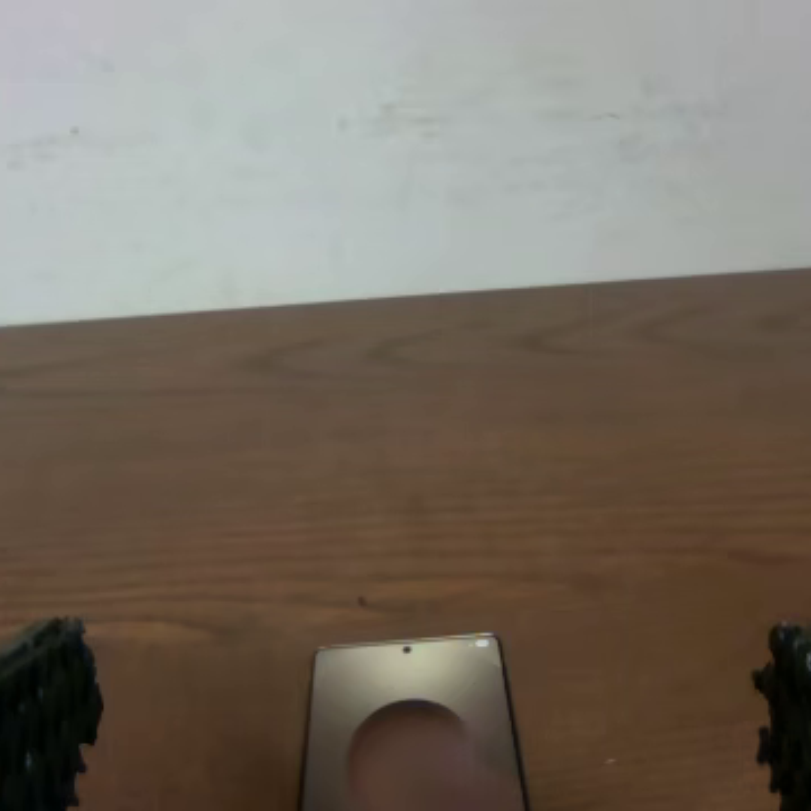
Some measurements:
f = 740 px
<question>in the cam frame, jaws up or down toward the phone @ (x=411, y=742)
Reply in plain English.</question>
<answer>It has to go down to point at the phone @ (x=411, y=742).</answer>
<question>Along the tool's pointing axis, how far past the tip is the phone @ (x=411, y=742)? Reply in plain English.</question>
<answer>Roughly 0.115 metres ahead of the tips.</answer>
<question>Quick one: is the phone @ (x=411, y=742) leftward of the tool tip?</question>
<answer>yep</answer>
